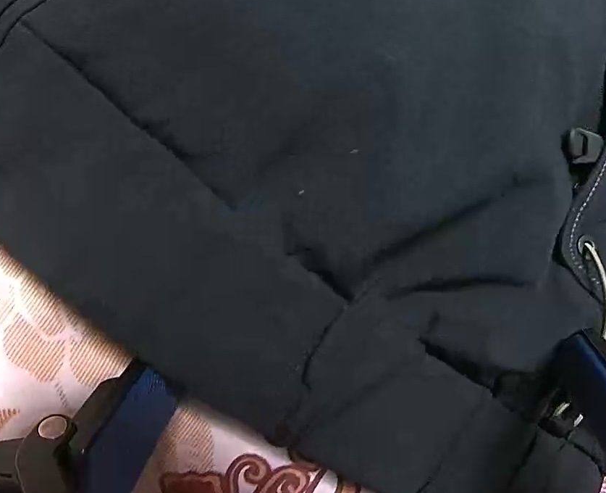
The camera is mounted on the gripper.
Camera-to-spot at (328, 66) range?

Approximately 9.1 centimetres

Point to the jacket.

(277, 49)

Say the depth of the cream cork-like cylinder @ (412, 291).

I can't see the cream cork-like cylinder here.

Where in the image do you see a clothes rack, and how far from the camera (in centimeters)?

This image doesn't seem to have a clothes rack in it.

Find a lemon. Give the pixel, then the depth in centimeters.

There isn't a lemon in this view.

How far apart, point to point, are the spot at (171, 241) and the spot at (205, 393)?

Approximately 3.7 centimetres

